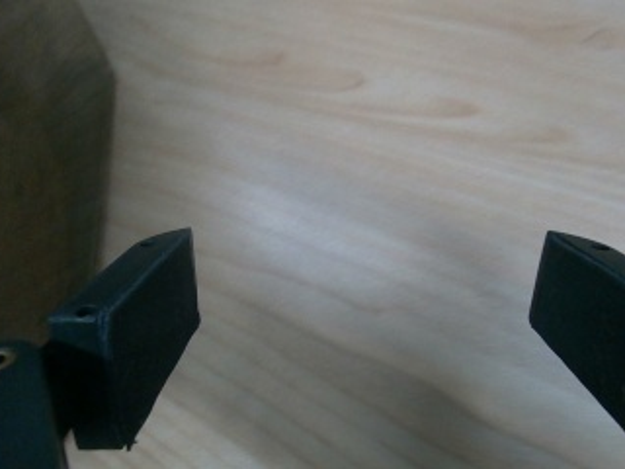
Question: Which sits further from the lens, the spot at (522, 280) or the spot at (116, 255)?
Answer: spot at (116, 255)

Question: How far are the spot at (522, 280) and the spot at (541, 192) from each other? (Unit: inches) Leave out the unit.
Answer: 1.4

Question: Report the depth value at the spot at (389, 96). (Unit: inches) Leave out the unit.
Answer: 7.2

